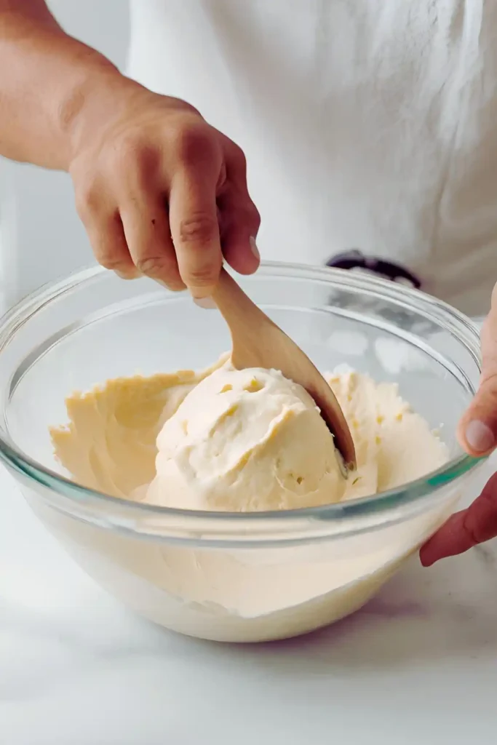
Question: How far does the camera sit from the wooden spoon at (278,357) in centimeters?
Answer: 60 cm

